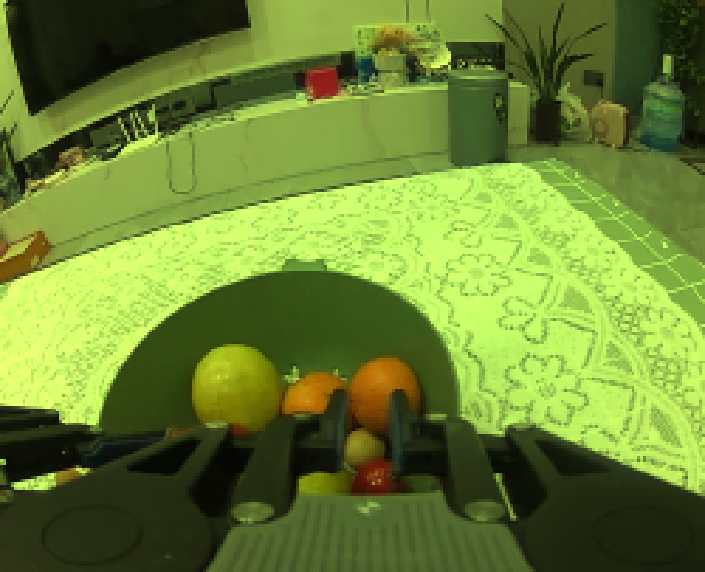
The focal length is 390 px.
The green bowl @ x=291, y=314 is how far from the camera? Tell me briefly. About 0.26 m from the camera.
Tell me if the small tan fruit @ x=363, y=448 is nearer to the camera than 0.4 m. yep
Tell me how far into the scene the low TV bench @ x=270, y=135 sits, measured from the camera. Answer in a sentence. It's about 1.54 m away.
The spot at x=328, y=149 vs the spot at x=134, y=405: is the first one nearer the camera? nope
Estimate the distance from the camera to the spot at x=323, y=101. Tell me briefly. 1.52 m or so.
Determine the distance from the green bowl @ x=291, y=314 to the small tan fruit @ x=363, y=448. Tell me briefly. About 0.10 m, straight-line.
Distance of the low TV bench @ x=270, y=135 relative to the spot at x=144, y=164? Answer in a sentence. That's roughly 0.58 m.
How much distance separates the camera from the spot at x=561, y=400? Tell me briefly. 0.24 m.
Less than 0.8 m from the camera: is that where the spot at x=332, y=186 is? nope
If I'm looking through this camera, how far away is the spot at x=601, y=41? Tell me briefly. 1.56 m, roughly.
